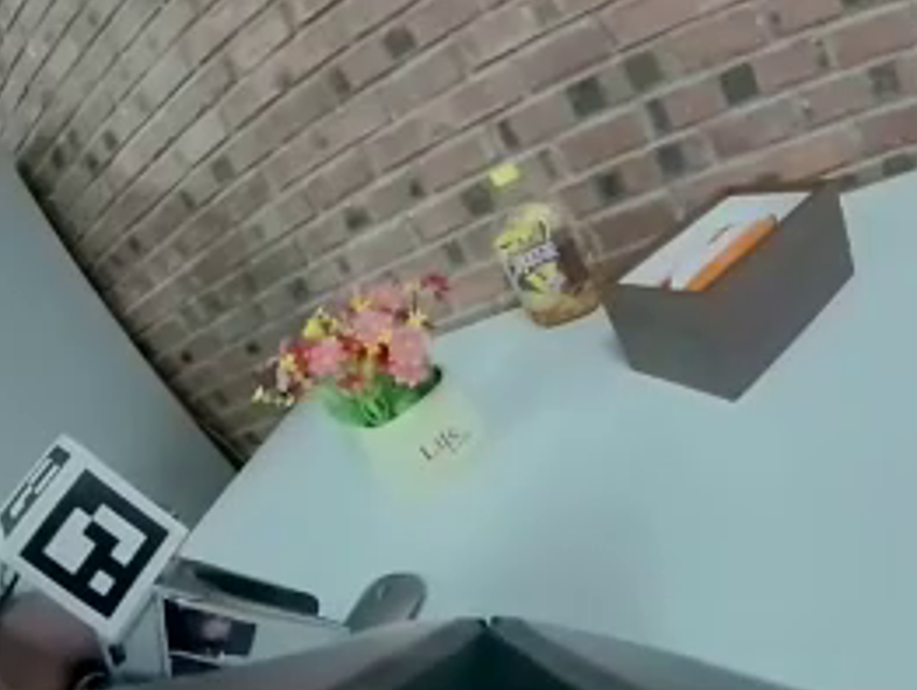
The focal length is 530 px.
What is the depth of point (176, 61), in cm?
68.1
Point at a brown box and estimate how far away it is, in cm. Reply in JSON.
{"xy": [708, 341], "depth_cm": 37.0}
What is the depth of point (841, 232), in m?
0.42
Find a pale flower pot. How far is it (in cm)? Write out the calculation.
Location: (421, 446)
Edge pixels: (372, 464), (477, 415)
Size in the image = sqrt((477 - 372)^2 + (464 - 415)^2) = 116 px
True size: about 11.0 cm
Distance from the camera = focal length * true size / size in the image = 530 * 11.0 / 116 = 50.3 cm
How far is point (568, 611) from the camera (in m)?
0.31
